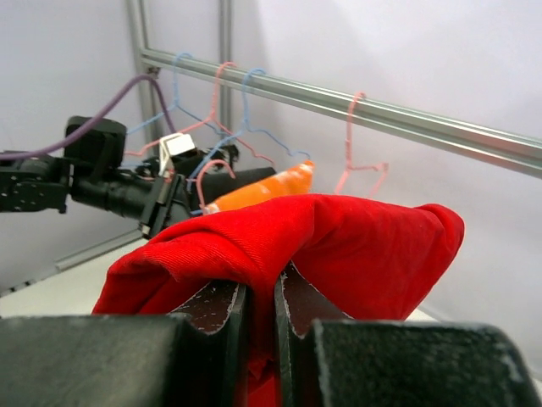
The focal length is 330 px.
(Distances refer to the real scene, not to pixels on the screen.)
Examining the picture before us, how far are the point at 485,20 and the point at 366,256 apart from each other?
57.8cm

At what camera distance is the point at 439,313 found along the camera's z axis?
0.796 m

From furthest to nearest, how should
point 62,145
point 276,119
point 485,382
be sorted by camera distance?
point 276,119
point 62,145
point 485,382

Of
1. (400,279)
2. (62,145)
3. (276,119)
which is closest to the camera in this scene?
(400,279)

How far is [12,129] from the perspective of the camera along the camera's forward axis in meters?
0.686

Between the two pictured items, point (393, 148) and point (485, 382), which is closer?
point (485, 382)

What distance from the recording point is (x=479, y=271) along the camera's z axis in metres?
0.701

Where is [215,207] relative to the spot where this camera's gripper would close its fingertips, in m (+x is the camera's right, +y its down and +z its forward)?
(-0.094, -0.018, 0.439)

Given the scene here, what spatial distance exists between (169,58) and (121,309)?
69.6cm

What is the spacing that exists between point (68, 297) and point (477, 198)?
909 millimetres

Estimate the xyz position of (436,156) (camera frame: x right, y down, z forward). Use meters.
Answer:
(0.345, -0.104, 0.687)

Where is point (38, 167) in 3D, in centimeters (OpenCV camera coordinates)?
(-29.1, -4.9, 41.1)

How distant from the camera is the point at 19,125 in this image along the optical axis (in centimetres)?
69.2

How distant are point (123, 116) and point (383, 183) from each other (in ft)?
2.173

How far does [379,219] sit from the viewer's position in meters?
0.173

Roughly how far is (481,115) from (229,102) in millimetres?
708

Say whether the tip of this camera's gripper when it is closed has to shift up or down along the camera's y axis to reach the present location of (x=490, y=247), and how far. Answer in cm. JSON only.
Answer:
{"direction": "down", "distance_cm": 6.3}

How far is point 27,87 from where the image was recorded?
677 millimetres

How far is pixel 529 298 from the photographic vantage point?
0.652 metres

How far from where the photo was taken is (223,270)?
94 mm

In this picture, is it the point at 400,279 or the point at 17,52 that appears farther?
the point at 17,52

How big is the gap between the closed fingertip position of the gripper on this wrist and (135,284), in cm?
5.8

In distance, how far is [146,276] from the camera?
107mm

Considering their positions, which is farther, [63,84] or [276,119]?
[276,119]

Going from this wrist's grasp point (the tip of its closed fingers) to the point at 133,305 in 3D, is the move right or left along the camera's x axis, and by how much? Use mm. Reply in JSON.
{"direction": "left", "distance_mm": 43}

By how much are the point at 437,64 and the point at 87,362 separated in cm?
71.8

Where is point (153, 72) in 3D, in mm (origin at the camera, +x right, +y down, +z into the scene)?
(-275, -313, 773)
